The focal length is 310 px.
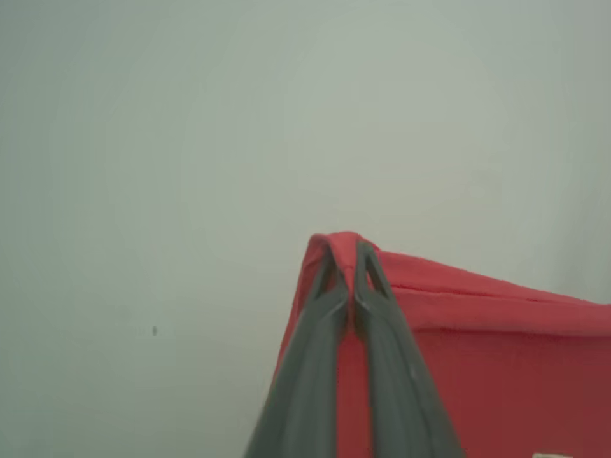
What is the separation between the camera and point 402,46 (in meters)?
0.364

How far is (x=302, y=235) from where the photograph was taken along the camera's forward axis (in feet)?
1.155

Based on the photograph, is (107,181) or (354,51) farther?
(354,51)

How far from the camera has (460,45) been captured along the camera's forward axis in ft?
1.295

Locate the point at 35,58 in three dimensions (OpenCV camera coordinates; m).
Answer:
(-0.208, -0.132, 0.252)

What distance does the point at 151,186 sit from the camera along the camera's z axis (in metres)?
0.293

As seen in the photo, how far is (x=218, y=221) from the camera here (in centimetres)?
31.8

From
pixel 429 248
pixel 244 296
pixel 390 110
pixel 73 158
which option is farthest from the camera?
pixel 429 248

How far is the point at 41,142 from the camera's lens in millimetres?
261

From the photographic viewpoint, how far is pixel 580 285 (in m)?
0.649

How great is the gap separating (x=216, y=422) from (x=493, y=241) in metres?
0.482

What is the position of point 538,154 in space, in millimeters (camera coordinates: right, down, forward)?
(433, -140, 526)

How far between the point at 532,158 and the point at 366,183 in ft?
1.225

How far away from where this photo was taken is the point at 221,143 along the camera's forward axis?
0.309 meters

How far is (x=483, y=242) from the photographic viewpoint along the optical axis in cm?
47.0

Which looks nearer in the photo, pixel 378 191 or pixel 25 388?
pixel 25 388

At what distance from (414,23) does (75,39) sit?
0.347m

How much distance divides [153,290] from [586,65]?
864mm

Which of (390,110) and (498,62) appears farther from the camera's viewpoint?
(498,62)

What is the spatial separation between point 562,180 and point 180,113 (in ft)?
2.378

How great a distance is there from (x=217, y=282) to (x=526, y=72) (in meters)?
0.574

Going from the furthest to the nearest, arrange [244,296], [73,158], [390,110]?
[390,110] → [244,296] → [73,158]

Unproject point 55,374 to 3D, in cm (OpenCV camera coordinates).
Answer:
(-22.1, 12.9, 28.0)
